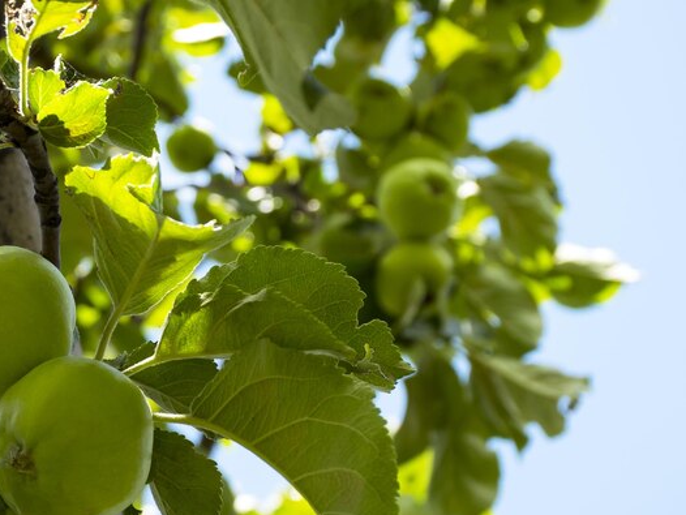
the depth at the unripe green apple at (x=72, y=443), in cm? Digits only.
49
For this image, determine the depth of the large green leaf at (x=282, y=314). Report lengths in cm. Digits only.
53
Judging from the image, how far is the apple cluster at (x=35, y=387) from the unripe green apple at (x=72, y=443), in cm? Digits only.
2
